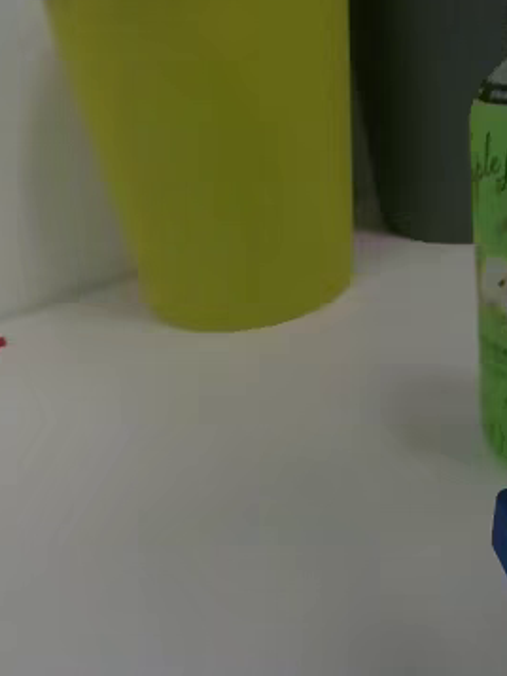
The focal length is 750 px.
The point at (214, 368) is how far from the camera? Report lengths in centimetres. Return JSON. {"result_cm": 46.2}
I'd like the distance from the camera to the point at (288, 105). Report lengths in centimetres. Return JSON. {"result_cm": 43.9}
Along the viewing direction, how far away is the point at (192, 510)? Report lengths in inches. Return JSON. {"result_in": 13.4}
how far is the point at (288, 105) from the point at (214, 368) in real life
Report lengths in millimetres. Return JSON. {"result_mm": 165}
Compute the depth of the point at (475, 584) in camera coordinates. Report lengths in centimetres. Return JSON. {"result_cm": 27.3}
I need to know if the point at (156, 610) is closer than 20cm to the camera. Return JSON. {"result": false}
